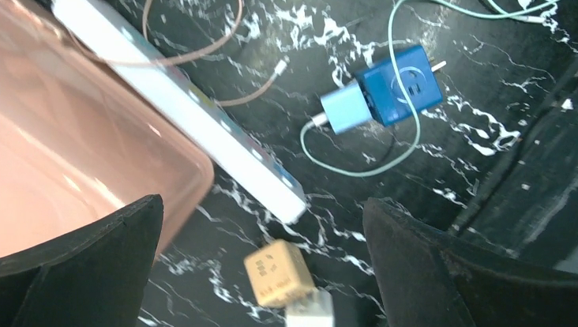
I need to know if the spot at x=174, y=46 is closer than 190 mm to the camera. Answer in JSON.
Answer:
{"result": false}
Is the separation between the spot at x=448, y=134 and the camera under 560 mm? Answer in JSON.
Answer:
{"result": true}
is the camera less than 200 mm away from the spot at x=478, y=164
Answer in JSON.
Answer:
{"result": false}
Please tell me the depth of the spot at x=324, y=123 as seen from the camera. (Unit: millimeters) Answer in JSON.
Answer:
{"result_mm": 398}
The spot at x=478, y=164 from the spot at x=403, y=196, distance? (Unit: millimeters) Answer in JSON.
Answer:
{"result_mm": 91}
